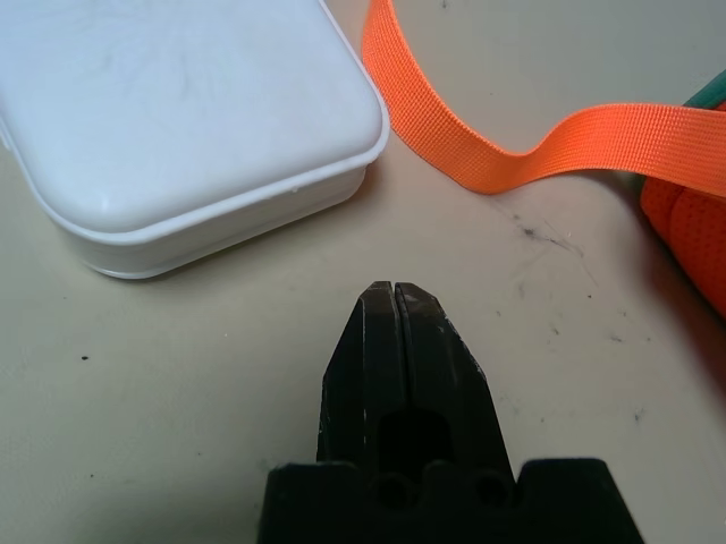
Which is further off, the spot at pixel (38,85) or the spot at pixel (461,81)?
the spot at pixel (461,81)
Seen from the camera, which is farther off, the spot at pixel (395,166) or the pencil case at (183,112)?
the spot at pixel (395,166)
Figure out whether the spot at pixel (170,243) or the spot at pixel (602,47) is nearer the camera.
the spot at pixel (170,243)
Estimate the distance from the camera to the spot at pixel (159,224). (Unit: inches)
4.0 inches
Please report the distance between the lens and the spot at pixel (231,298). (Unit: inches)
4.6 inches
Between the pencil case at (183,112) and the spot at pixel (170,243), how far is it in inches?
1.3 inches
